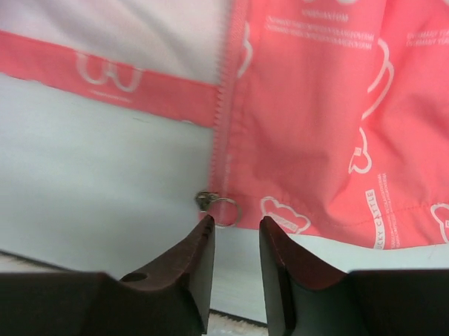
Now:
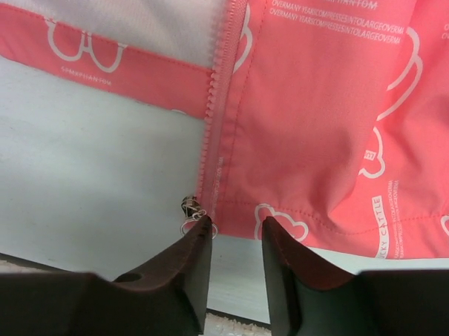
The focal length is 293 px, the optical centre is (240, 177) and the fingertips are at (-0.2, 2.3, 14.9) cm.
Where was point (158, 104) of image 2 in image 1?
[172, 117]
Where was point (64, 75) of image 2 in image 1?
[92, 96]
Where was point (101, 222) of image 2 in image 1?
[122, 225]
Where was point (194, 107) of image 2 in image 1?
[201, 118]
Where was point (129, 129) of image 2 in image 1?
[147, 139]
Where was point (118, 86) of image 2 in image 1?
[137, 103]
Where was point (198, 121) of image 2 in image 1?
[206, 129]
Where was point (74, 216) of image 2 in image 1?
[99, 221]
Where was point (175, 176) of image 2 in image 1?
[187, 177]
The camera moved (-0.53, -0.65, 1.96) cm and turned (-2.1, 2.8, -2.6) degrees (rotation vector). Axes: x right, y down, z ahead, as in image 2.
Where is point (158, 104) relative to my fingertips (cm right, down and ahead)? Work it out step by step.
In image 1: (172, 117)
Lens distortion: small
With the camera's turn undone = (172, 117) rotated by (2.1, -2.8, 2.6) degrees = (159, 101)
Parallax in y = 101 − 104 = -3 px, too small to triangulate
Estimated depth ≈ 14.4 cm
Right of the camera = (x − centre x) × depth / focal length = (158 − 240) × 14.4 / 293 = -4.0 cm
Down from the camera = (y − centre y) × depth / focal length = (104 − 177) × 14.4 / 293 = -3.6 cm
From the fingertips = (right, down, depth) − fingertips = (-4.0, -3.6, 14.4) − (-0.2, 2.3, 14.9) = (-3.8, -5.9, -0.5) cm
Would closing now pinch that exact spot? no
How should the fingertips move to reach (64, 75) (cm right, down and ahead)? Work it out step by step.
In image 1: (92, 96)
Lens distortion: small
With the camera's turn undone = (92, 96) rotated by (2.1, -2.8, 2.6) degrees = (76, 75)
Parallax in x = 76 − 64 = 12 px
Pixels from centre = 76 − 240 = -164 px
Depth = (focal length × move right − pixels from centre × move ahead) / parallax = (293 × (-0.53) − (-164) × 1.96) / 12 = (-155.29 − (-321.44)) / 12 = 166.15 / 12 = 13.8 cm
Right of the camera = (x − centre x) × depth / focal length = (64 − 240) × 13.8 / 293 = -8.3 cm
Down from the camera = (y − centre y) × depth / focal length = (75 − 177) × 13.8 / 293 = -4.8 cm
From the fingertips = (right, down, depth) − fingertips = (-8.3, -4.8, 13.8) − (-0.2, 2.3, 14.9) = (-8.1, -7.1, -1.1) cm
Would closing now pinch that exact spot? no
